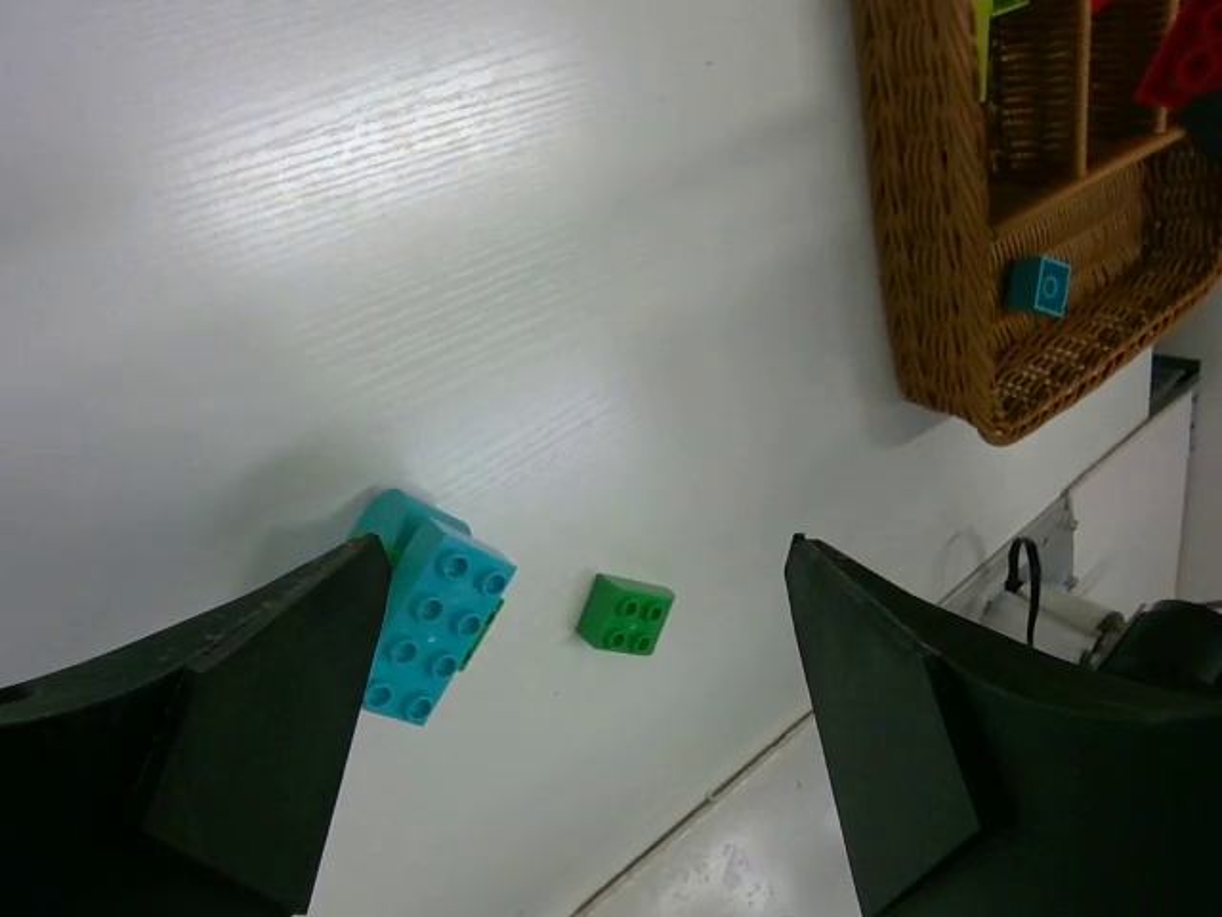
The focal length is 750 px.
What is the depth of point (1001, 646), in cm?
8.9
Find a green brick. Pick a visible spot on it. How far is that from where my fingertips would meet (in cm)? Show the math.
Where the fingertips would meet: pixel (584, 552), depth ≈ 14.9 cm
Green brick: pixel (625, 612), depth ≈ 35.5 cm
Ahead = object depth - fingertip depth = 35.5 - 14.9 = 20.6 cm
Right of the fingertips ≈ 1.0 cm
Down from the fingertips ≈ 5.4 cm
Straight-line distance = sqrt(ahead^2 + right^2 + down^2) = sqrt(20.6^2 + 1.0^2 + 5.4^2) = 21.3 cm
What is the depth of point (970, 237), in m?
0.358
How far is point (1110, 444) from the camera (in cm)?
62.7
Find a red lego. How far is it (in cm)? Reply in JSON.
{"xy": [1186, 71], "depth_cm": 29.2}
